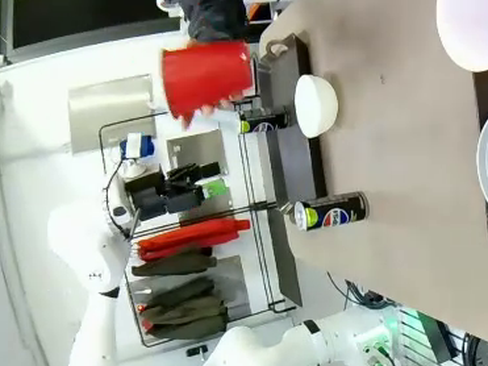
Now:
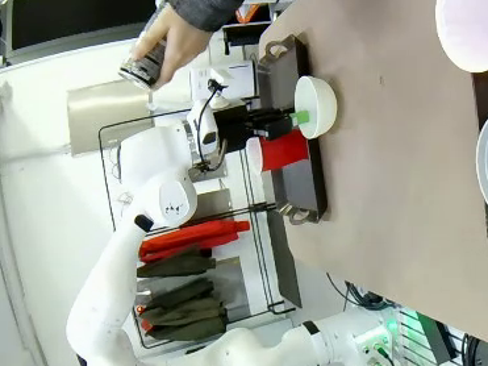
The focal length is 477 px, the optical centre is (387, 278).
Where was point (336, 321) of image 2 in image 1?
[336, 320]
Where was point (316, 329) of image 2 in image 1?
[316, 328]
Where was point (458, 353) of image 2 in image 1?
[458, 352]
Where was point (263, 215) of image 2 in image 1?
[264, 213]
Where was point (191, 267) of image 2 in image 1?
[191, 266]
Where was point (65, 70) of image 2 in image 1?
[65, 69]
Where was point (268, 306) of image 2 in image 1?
[269, 304]
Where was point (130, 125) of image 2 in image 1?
[131, 124]
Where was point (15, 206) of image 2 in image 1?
[15, 204]
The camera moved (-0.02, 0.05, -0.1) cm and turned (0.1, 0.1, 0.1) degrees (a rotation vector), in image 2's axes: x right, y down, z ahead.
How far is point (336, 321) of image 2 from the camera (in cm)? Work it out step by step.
In image 1: (336, 320)
Lens distortion: small
Corrected for the turn = (336, 320) rotated by (-0.1, -0.1, -0.1) degrees = (335, 321)
Disparity in x = 335 − 336 = -1 px, too small to triangulate
Depth ≈ 113.9 cm
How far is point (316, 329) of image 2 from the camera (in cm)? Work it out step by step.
In image 1: (316, 328)
Lens distortion: small
Corrected for the turn = (316, 328) rotated by (-0.1, -0.1, -0.1) degrees = (315, 329)
Disparity in x = 315 − 316 = -1 px, too small to triangulate
Depth ≈ 112.0 cm
